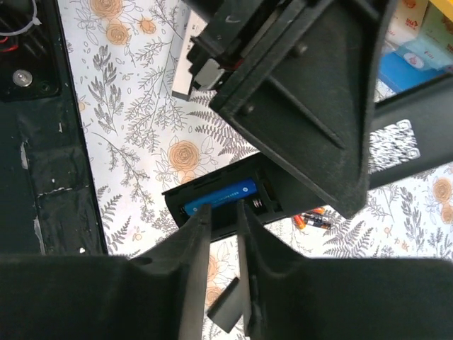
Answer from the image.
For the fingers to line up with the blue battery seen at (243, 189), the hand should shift 0.4 in right.
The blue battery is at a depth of 5.7 in.
